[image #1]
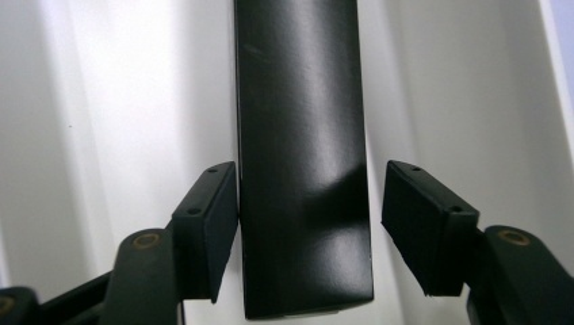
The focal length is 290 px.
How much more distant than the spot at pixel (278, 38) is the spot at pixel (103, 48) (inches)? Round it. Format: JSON {"result_in": 2}
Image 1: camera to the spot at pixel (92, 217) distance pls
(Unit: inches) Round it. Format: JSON {"result_in": 6}
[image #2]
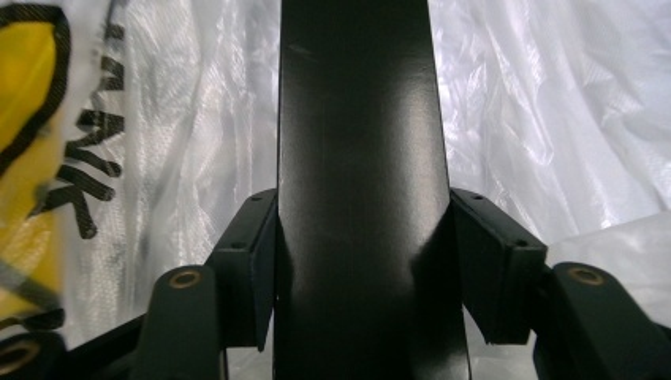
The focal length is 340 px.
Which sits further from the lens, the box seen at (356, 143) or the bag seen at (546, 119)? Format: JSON {"result": "bag"}
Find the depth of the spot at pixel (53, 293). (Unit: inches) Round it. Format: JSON {"result_in": 4}
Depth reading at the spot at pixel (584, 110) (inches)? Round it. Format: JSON {"result_in": 6}
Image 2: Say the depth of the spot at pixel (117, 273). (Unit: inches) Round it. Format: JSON {"result_in": 5}
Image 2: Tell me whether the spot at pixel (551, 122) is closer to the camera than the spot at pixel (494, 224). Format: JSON {"result": false}
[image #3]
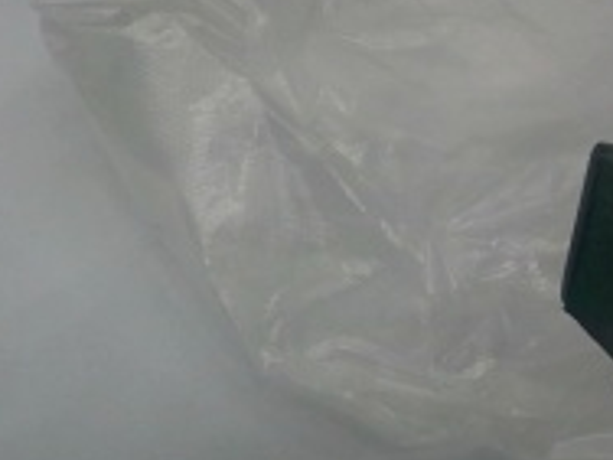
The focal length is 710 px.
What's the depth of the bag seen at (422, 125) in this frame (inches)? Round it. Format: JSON {"result_in": 7}
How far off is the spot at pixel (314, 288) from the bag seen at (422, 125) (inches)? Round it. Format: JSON {"result_in": 2}
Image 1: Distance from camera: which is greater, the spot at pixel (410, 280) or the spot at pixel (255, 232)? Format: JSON {"result": "spot at pixel (410, 280)"}
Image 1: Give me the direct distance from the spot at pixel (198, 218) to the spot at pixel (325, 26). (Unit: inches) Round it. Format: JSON {"result_in": 3}
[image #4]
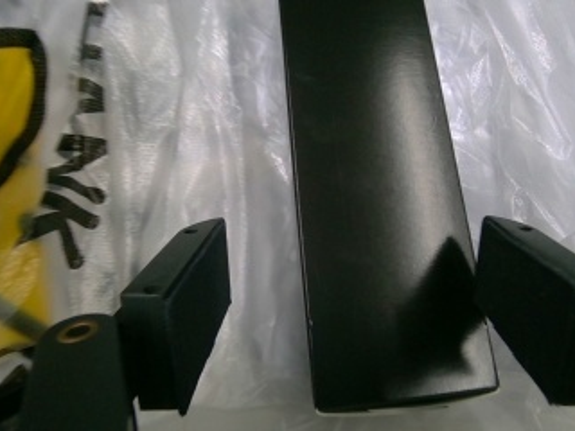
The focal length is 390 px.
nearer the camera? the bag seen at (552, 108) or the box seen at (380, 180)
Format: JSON {"result": "box"}
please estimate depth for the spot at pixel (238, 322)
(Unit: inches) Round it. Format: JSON {"result_in": 6}
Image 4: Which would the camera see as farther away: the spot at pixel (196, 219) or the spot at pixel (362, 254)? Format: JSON {"result": "spot at pixel (196, 219)"}
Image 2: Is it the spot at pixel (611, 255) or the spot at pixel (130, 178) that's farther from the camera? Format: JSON {"result": "spot at pixel (611, 255)"}
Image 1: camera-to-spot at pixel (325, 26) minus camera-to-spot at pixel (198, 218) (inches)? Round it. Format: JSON {"result_in": 1}
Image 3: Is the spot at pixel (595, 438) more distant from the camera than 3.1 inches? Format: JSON {"result": true}
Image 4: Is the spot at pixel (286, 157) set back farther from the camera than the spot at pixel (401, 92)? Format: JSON {"result": true}
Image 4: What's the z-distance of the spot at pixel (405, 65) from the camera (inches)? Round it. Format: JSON {"result_in": 5}
